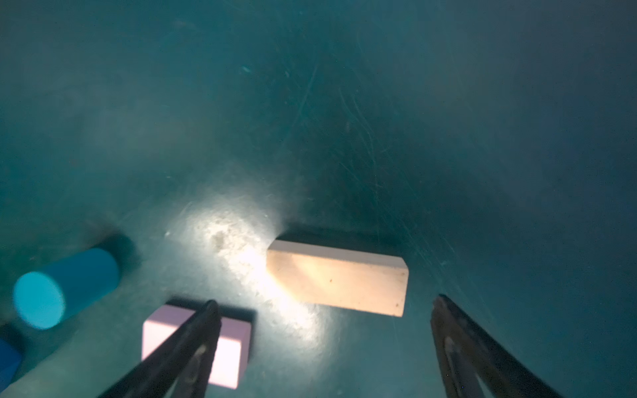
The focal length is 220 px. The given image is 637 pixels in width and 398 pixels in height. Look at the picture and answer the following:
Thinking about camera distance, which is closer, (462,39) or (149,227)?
(462,39)

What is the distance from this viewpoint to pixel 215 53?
0.401 ft

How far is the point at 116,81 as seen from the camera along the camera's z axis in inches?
5.09

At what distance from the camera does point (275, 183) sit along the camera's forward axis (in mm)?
127

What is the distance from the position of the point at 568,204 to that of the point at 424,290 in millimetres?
83

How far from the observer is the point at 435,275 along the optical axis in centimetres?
12.5

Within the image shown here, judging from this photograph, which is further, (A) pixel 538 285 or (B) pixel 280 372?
(B) pixel 280 372

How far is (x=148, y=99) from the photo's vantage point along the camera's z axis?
0.129 meters

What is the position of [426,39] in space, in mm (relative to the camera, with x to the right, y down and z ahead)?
(53, -67, 112)

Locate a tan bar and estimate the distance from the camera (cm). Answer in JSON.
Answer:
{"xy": [337, 281], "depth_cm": 11.7}

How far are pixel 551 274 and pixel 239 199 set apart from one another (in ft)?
0.572

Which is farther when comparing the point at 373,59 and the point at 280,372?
the point at 280,372

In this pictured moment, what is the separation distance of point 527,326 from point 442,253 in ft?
0.196

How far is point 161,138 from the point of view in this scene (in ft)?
0.428

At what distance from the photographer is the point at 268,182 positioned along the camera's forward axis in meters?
0.127

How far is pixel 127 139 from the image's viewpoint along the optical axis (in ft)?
0.435

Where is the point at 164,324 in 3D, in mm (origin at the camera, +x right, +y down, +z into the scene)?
(-90, 77, 128)

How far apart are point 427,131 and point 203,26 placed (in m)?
0.131
